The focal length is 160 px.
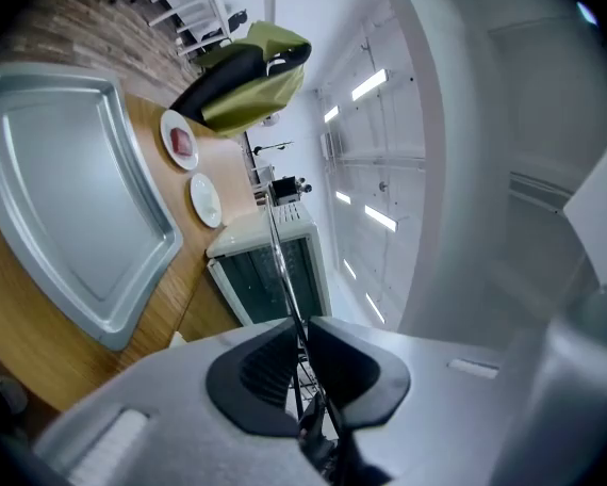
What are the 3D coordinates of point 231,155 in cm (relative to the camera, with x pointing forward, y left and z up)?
(73.4, 37.2, 45.6)

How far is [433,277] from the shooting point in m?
1.37

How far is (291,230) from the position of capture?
333 millimetres

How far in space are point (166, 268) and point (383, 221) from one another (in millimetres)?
3536

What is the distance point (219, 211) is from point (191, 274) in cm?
24.6

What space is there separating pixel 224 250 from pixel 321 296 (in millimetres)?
272

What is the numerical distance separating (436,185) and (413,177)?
2.11m

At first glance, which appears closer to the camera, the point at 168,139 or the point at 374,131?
the point at 168,139

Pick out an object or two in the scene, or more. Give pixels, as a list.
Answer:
- rack [281, 257]

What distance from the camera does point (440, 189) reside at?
0.99m

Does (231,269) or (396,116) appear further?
(396,116)

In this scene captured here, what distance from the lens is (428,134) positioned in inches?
35.57

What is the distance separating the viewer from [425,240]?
4.311 feet

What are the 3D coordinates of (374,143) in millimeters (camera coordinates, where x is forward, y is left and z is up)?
(3362, -1718, 2411)

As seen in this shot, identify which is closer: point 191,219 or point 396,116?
point 191,219

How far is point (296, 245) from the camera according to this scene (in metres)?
0.37

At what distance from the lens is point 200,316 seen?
0.28m

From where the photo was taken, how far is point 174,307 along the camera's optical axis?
214 millimetres
